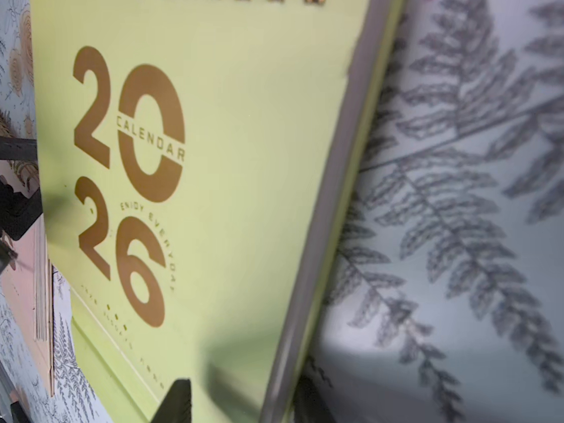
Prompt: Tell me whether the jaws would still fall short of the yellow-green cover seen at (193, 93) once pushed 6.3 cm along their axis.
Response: No

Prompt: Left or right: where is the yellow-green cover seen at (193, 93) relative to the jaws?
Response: Left

